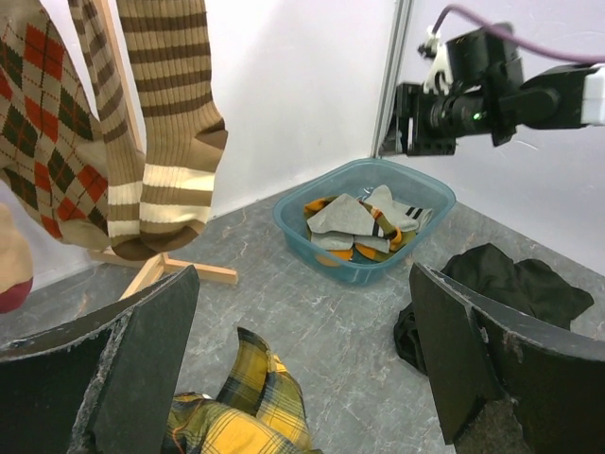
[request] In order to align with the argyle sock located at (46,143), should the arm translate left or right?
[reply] left
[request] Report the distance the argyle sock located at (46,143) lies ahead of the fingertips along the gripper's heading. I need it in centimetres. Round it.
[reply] 22 cm
